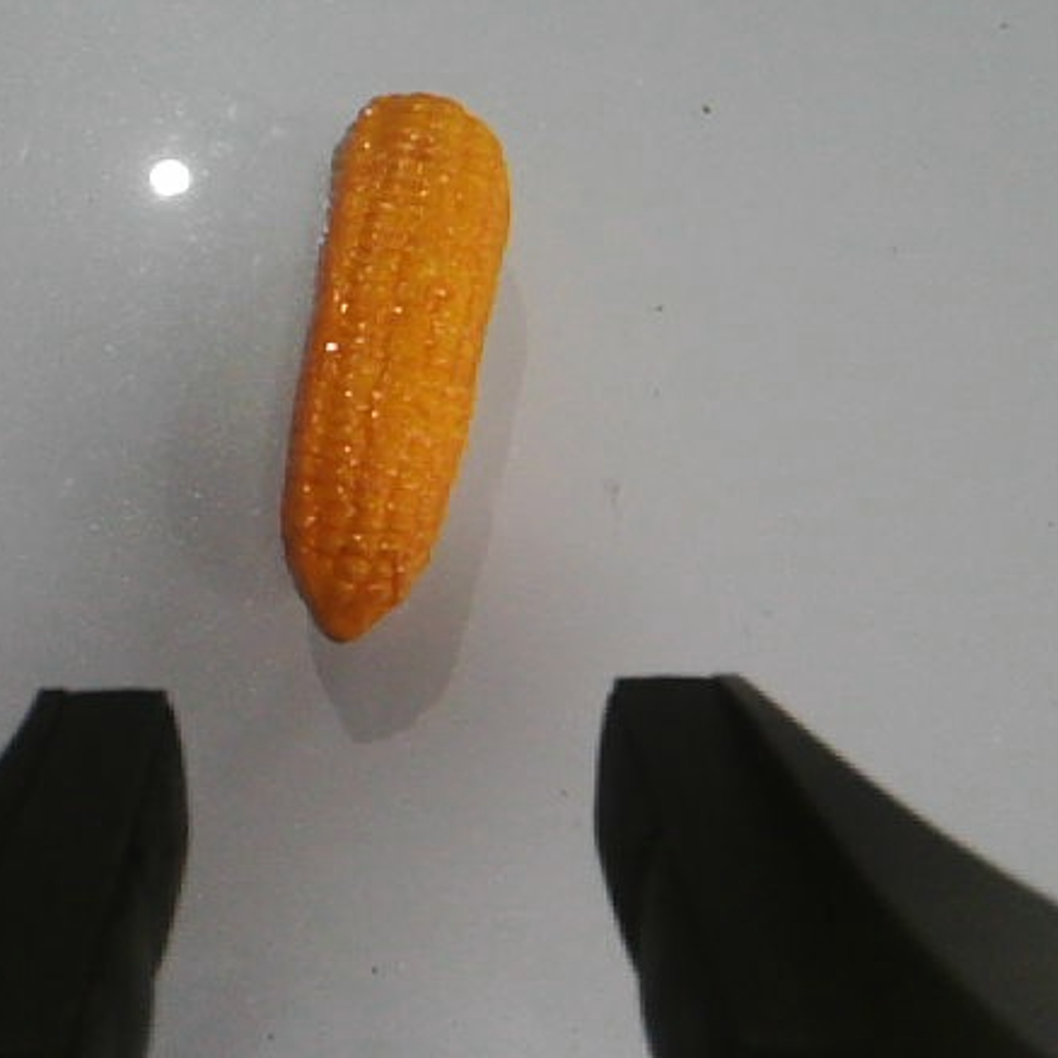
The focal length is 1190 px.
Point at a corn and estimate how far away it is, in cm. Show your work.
Location: (411, 250)
Edge pixels: (350, 639), (436, 97)
Apparent size = sqrt((436 - 350)**2 + (639 - 97)**2) = 549 px
True size ~ 13.3 cm
Distance from the camera = focal length * true size / apparent size = 1190 * 13.3 / 549 = 28.8 cm
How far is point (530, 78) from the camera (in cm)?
34.2
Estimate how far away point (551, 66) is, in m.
0.343
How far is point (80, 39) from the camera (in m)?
0.344
